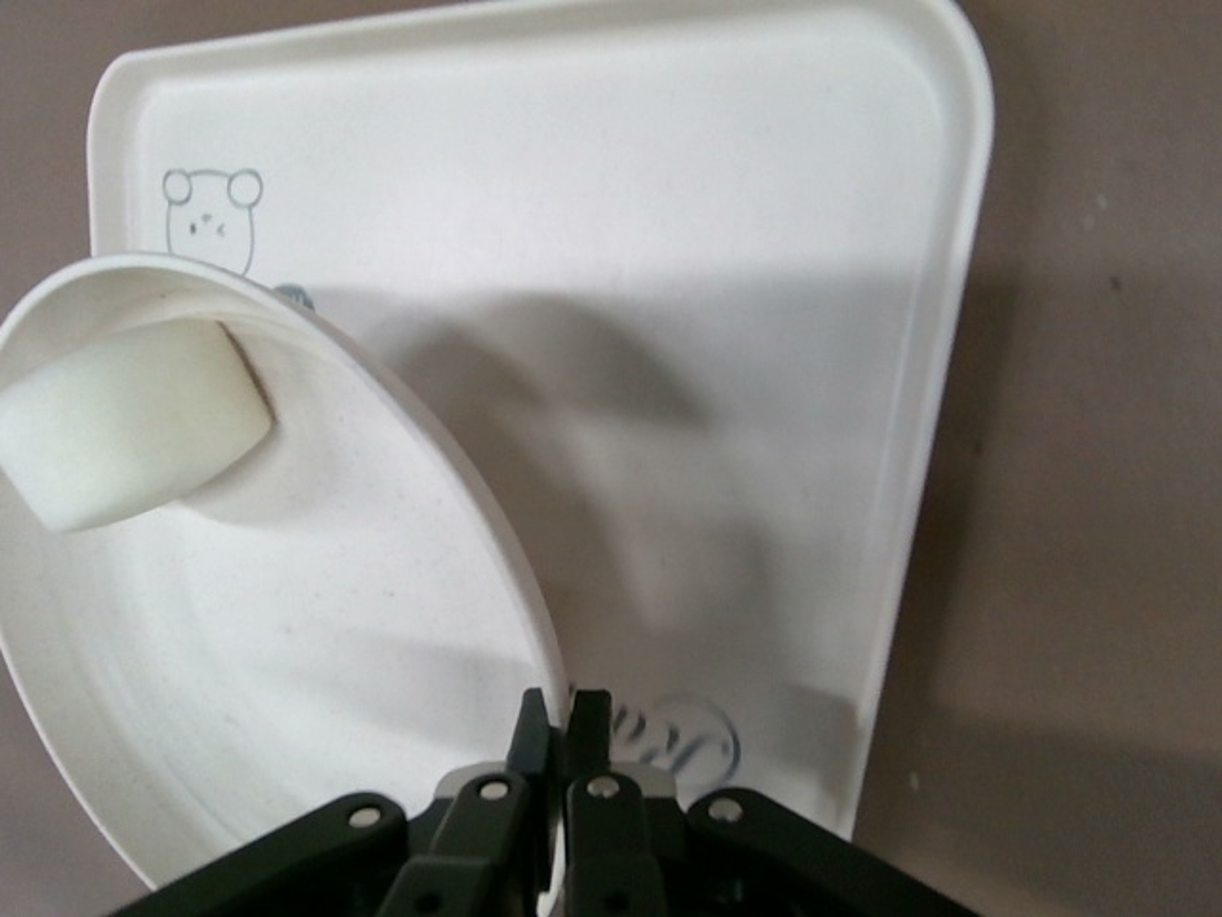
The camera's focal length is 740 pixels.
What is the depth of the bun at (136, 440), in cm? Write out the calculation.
Physical size ≈ 4.0 cm
Opposite edges: (88, 344), (167, 502)
Size in the image = √((167 - 88)² + (502 - 344)²) = 177 px
Depth = focal length · physical size / size in the image = 740 · 4.0 / 177 = 16.7 cm
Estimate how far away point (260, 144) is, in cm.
24.5
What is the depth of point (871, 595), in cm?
15.5
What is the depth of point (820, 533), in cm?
15.9
